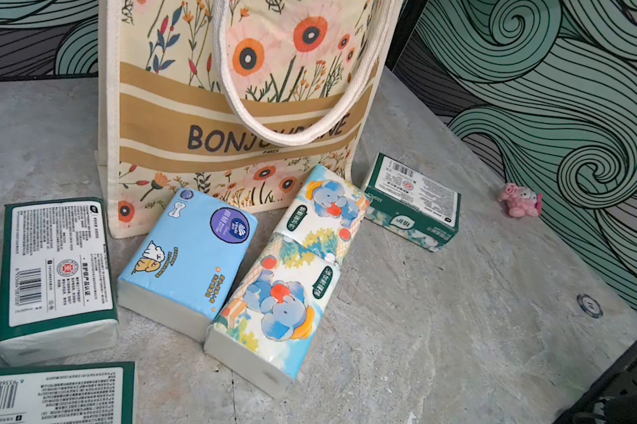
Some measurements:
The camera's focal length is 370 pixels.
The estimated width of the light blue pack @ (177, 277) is 9.9 cm.
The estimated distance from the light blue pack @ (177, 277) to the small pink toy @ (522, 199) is 63.0 cm.
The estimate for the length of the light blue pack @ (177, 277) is 13.9 cm.
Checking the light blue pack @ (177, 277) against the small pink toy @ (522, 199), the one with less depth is the light blue pack.
